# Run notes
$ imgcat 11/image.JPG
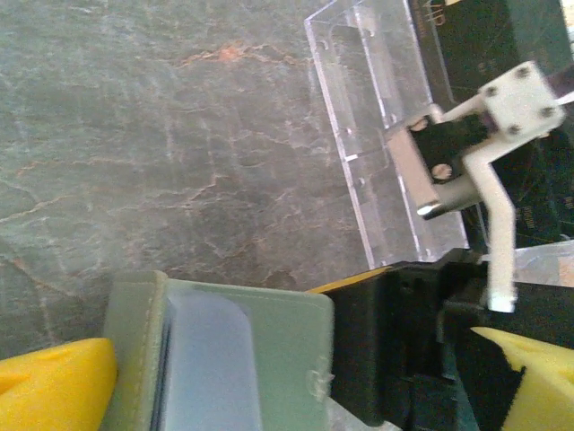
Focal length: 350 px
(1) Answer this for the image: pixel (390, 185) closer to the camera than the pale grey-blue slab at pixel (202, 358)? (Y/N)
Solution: N
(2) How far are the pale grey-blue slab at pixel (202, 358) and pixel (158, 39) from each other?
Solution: They're about 149 mm apart.
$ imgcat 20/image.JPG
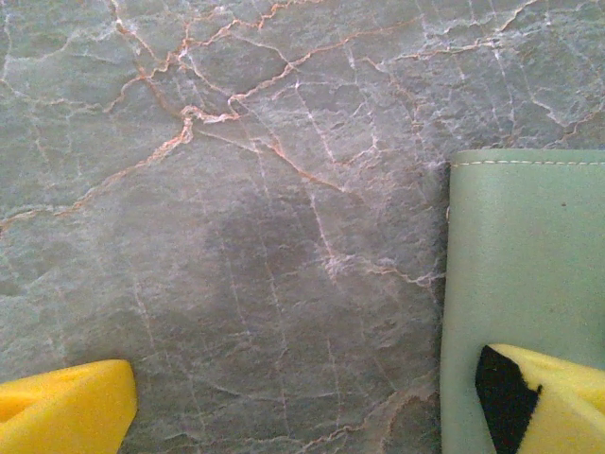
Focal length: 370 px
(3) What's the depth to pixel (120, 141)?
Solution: Close to 94 mm.
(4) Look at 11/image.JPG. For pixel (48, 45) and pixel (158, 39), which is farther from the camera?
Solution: Pixel (158, 39) lies farther out.
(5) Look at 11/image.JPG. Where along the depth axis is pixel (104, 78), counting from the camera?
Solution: Around 153 mm.
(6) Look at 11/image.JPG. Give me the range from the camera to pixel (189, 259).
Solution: Close to 168 mm.
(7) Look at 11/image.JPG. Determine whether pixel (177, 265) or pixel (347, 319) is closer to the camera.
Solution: pixel (347, 319)
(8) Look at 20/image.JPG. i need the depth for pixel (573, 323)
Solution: It's about 90 mm away.
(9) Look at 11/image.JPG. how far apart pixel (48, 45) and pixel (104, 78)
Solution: roughly 22 mm
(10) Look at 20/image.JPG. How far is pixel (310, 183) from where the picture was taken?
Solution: 99 mm, roughly.
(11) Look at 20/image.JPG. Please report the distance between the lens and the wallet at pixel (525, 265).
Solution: 90 mm, roughly.
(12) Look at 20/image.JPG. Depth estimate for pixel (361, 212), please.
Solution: I'd say 100 mm.
